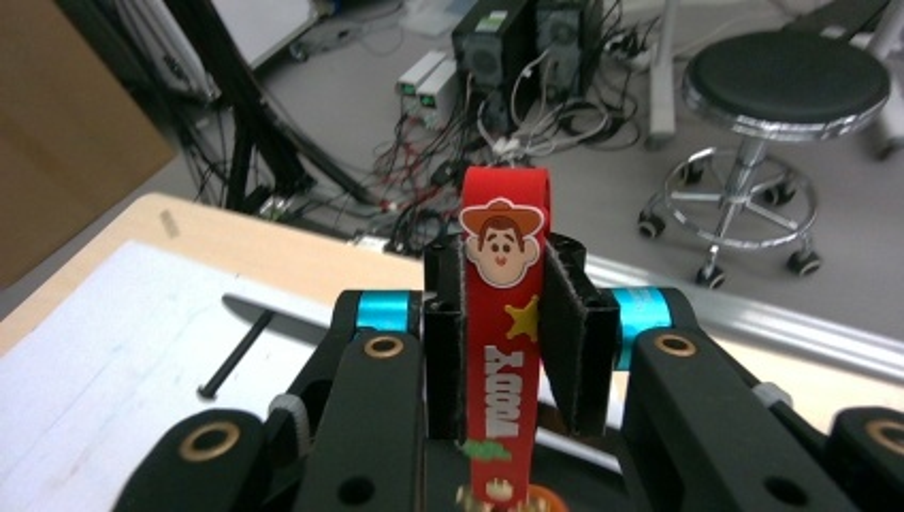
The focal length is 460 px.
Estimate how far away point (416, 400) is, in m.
0.060
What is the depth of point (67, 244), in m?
1.621
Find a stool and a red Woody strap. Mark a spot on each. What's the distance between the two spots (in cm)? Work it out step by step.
Stool: pixel (785, 86), depth ≈ 77.2 cm
Red Woody strap: pixel (504, 218), depth ≈ 9.0 cm
Difference across the image ≈ 62.1 cm
Depth difference = 77.2 − 9.0 = 68.2 cm
Total distance = √(difference across the image² + depth difference²) = √(62.1² + 68.2²) = 92.2 cm
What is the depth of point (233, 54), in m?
1.157
